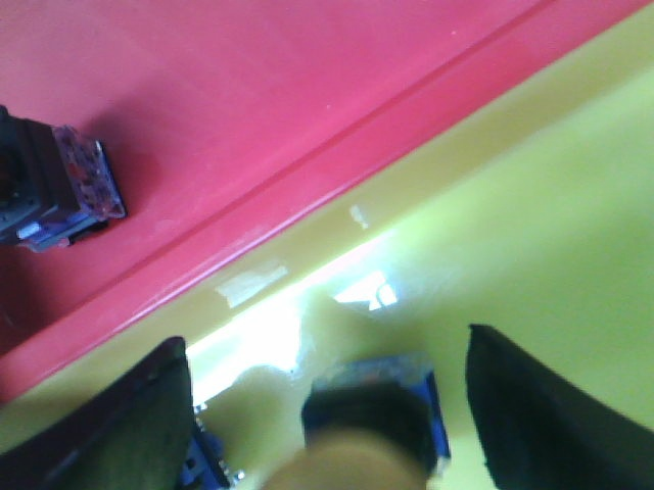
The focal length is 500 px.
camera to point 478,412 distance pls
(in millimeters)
That's 111 millimeters.
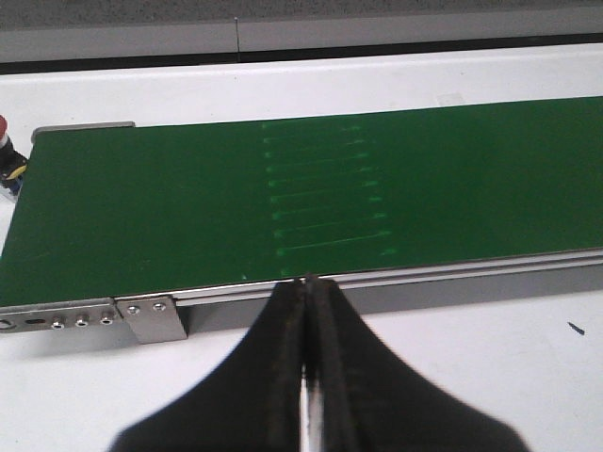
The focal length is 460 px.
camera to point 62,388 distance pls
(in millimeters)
That's 317 millimeters.
